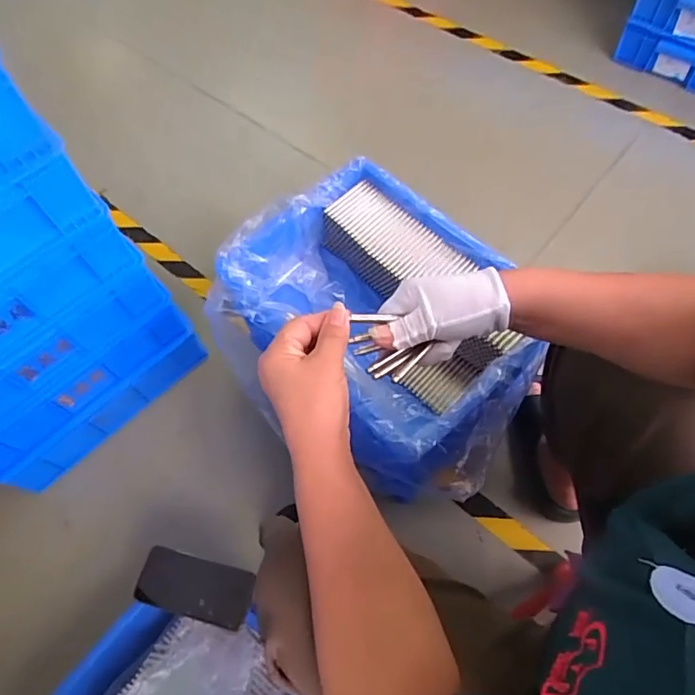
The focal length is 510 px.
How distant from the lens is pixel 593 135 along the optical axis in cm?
136.3

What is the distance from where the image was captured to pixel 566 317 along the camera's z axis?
16.64 inches

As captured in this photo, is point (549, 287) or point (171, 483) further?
point (171, 483)

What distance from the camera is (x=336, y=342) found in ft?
1.290

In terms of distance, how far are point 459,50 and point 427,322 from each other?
4.205 ft

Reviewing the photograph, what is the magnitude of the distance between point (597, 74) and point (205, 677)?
150.0cm

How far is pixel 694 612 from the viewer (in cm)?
17.1

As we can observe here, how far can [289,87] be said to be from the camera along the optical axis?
63.35 inches

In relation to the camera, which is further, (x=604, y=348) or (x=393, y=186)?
(x=393, y=186)

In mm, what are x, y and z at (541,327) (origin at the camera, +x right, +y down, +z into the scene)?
(167, -17, 435)

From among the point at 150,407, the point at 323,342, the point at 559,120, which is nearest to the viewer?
the point at 323,342

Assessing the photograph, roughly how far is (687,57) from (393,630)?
4.749ft

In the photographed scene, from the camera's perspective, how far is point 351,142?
1688 mm

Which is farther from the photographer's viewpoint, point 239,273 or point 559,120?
point 559,120

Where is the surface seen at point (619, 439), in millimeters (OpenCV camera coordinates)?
(264, 89, 487)

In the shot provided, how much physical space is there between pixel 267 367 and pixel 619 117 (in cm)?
132.8

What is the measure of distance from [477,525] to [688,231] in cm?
82.1

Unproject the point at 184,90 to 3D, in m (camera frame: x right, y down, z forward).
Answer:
(-0.423, -0.667, 1.359)

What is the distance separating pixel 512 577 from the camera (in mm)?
787

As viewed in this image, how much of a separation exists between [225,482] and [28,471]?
0.340 m

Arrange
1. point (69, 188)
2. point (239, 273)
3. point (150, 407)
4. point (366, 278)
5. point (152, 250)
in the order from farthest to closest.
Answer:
point (152, 250) > point (150, 407) > point (366, 278) > point (239, 273) > point (69, 188)

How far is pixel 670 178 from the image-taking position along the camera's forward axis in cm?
112.4

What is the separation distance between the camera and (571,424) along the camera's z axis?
509 mm
